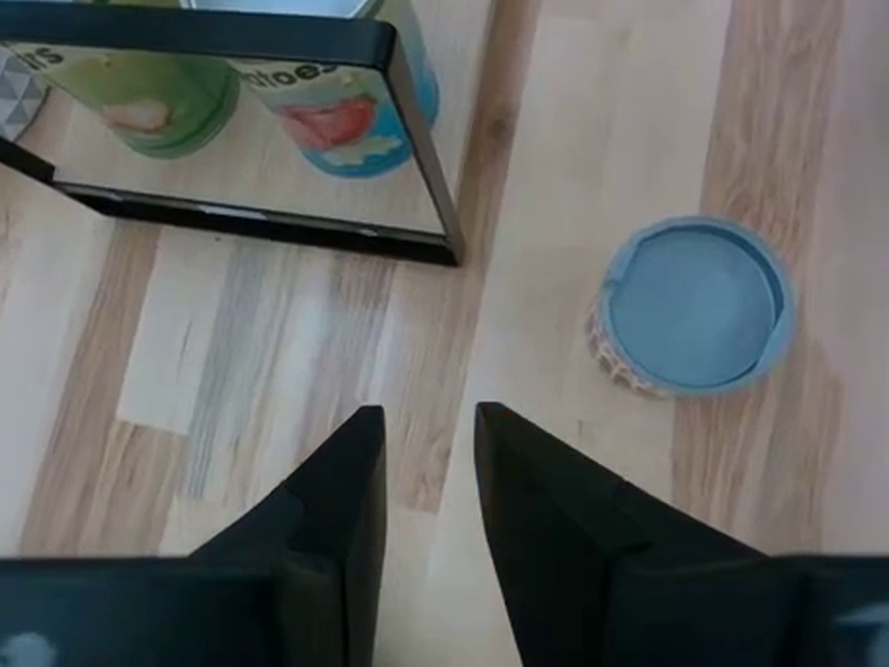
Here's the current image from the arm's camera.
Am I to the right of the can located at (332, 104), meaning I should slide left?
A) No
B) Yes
B
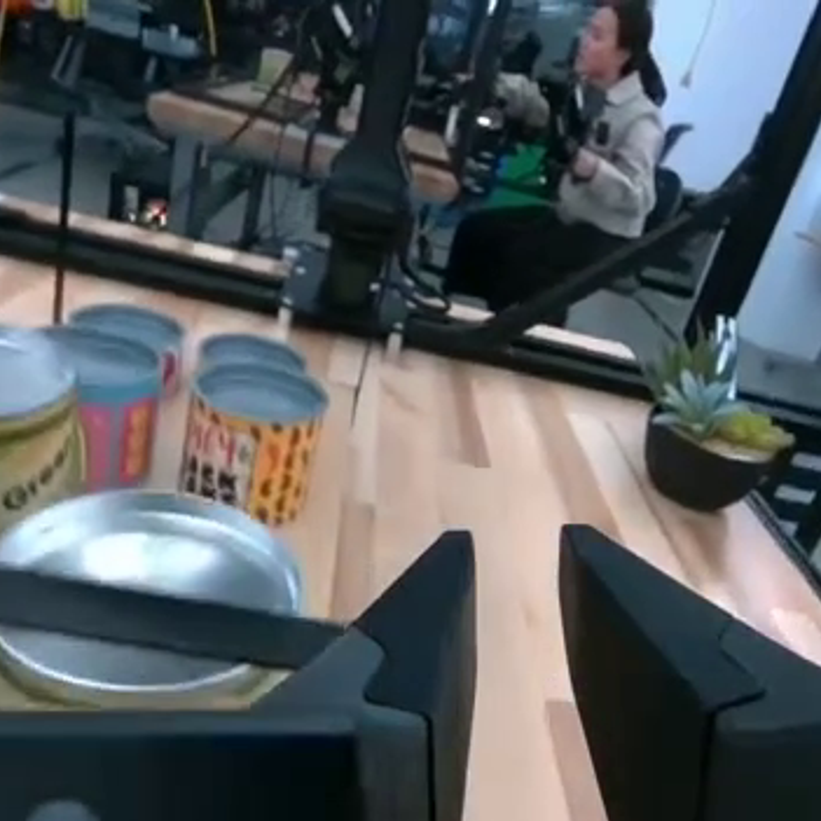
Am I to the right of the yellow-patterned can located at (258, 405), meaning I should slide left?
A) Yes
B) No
A
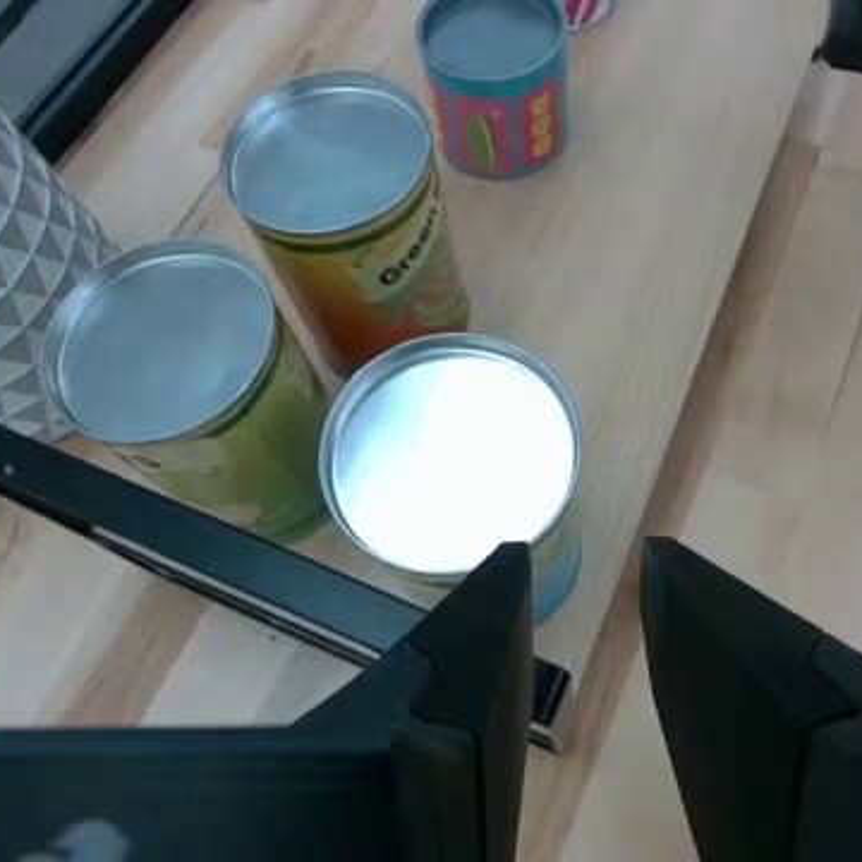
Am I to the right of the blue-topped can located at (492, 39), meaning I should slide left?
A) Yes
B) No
A
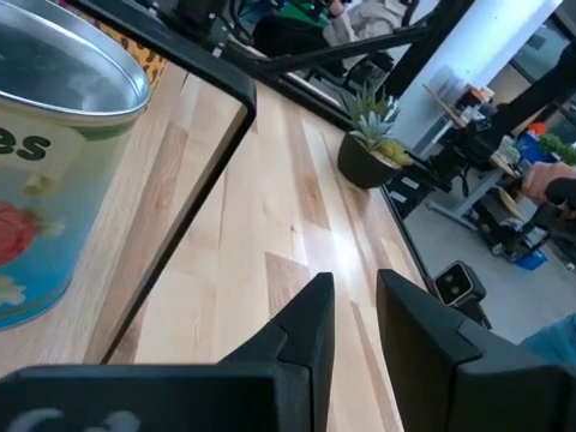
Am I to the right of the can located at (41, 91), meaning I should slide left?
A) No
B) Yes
B
